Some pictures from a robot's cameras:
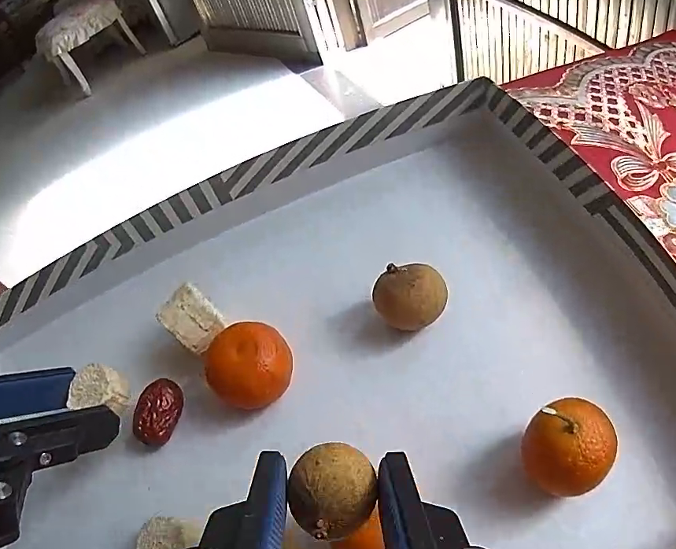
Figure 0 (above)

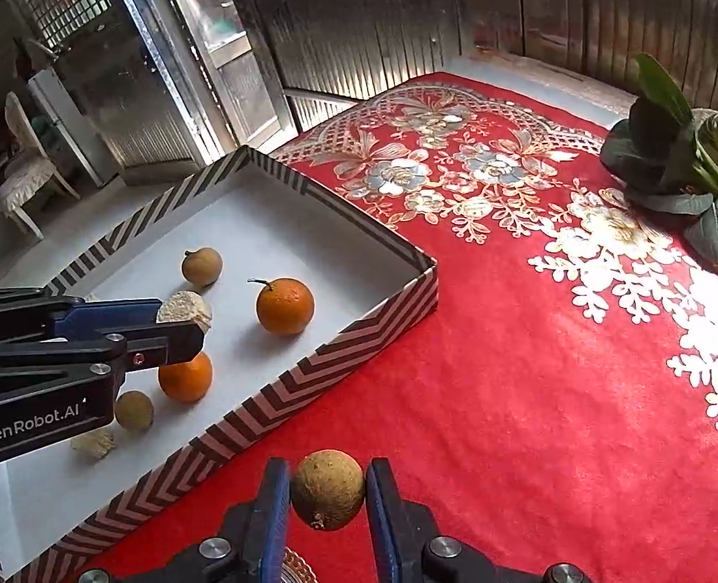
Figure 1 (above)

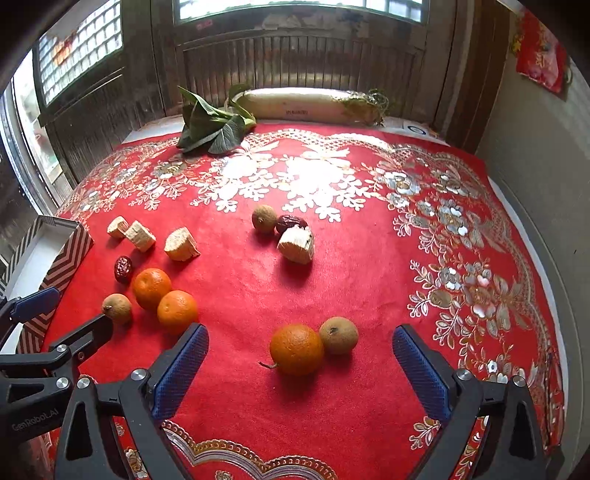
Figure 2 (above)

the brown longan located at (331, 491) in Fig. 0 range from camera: 106 millimeters.
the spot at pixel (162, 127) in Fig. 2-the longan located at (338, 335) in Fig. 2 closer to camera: The longan located at (338, 335) in Fig. 2.
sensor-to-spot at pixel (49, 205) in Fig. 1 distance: 2402 millimeters.
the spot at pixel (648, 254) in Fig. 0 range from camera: 162 millimeters.
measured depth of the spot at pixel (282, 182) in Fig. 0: 242 millimeters.
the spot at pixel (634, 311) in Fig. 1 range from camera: 205 millimeters.
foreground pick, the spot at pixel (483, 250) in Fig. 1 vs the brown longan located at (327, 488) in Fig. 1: The brown longan located at (327, 488) in Fig. 1.
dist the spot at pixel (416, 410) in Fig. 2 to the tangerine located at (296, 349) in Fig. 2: 100 millimeters.
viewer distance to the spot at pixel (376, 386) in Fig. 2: 131 millimeters.
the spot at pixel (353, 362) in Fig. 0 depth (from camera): 192 millimeters.
